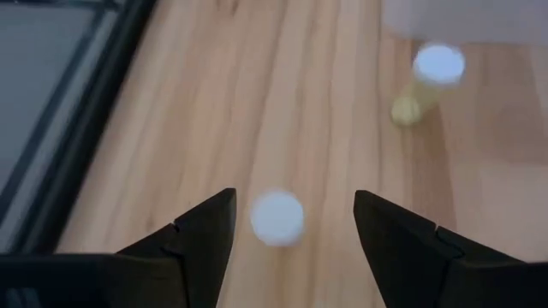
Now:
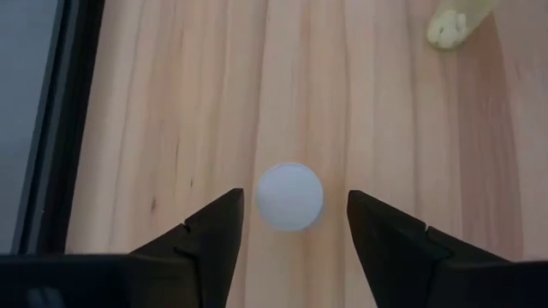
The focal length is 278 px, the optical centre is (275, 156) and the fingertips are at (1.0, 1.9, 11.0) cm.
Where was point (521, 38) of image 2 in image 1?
[458, 126]
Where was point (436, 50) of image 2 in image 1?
[397, 125]
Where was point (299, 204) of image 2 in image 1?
[286, 221]
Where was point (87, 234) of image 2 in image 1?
[82, 239]
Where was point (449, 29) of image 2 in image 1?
[407, 111]
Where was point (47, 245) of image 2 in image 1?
[42, 246]
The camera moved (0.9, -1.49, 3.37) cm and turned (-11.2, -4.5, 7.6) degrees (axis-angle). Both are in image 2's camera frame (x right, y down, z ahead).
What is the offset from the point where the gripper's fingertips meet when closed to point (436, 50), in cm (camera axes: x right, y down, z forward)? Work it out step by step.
In image 1: (397, 125)
Lens distortion: small
Corrected for the turn = (397, 125) rotated by (11.2, 4.5, -7.6) degrees = (421, 46)
Disparity in x = 421 - 436 = -15 px
Pixels from centre = 421 - 275 = 146 px
Depth = (focal length · move right - pixels from centre · move ahead) / disparity = (278 · 0.9 - 146 · 3.37) / (-15) = (250.2 - 492.02) / (-15) = -241.82 / (-15) = 16.1 cm
Right of the camera ≈ 9.4 cm
Down from the camera ≈ -6.3 cm
From the fingertips = (right, down, depth) - fingertips = (9.4, -6.3, 16.1) - (1.0, 1.9, 11.0) = (8.4, -8.2, 5.1) cm
Between the fingers? no
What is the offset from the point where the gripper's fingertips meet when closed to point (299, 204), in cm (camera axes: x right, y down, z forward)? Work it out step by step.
In image 1: (286, 221)
Lens distortion: small
Corrected for the turn = (286, 221) rotated by (11.2, 4.5, -7.6) degrees = (312, 162)
Disparity in y = 162 - 204 = -42 px
Pixels from centre = 162 - 156 = 6 px
Depth = (focal length · move down - pixels from centre · move ahead) / disparity = (278 · (-1.49) - 6 · 3.37) / (-42) = (-414.22 - 20.22) / (-42) = -434.44 / (-42) = 10.3 cm
Right of the camera = (x - centre x) · depth / focal length = (299 - 275) · 10.3 / 278 = 0.9 cm
Down from the camera = (y - centre y) · depth / focal length = (204 - 156) · 10.3 / 278 = 1.8 cm
From the fingertips = (right, down, depth) - fingertips = (0.9, 1.8, 10.3) - (1.0, 1.9, 11.0) = (-0.1, -0.1, -0.7) cm
Between the fingers? yes
